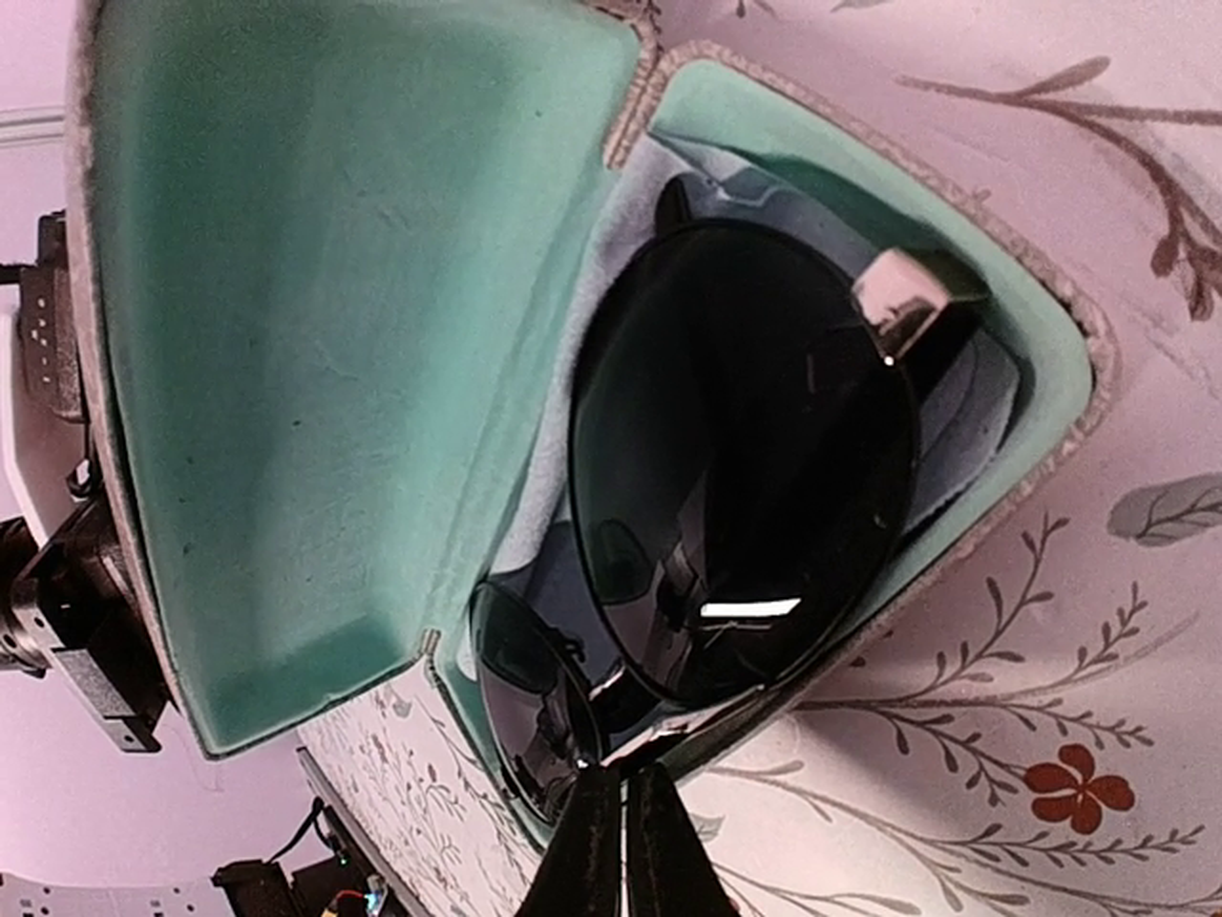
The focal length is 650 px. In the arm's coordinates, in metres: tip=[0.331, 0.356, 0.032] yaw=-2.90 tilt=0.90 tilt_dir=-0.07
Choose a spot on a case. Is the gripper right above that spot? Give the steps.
Case: pixel (337, 199)
Going straight down, the gripper lands at: (687, 752)
Gap right in the picture ≈ -0.018 m
Gap up in the picture ≈ 0.088 m
Picture right, in the arm's axes = (cos(yaw), sin(yaw)) = (cos(-2.90), sin(-2.90)) = (-0.971, -0.239)
Picture up, in the arm's axes = (-sin(yaw), cos(yaw)) = (0.239, -0.971)
Move = gap right × picture right + gap up × picture up = -0.018 × (-0.971, -0.239) + 0.088 × (0.239, -0.971) = (0.039, -0.081) m
New position = tip + move = (0.331, 0.356) + (0.039, -0.081) = (0.370, 0.275) m
Distance to move = √(0.039² + (-0.081)²) = 0.090 m
Lined up (within 0.02 m)? 0.090 ≥ 0.02, so no
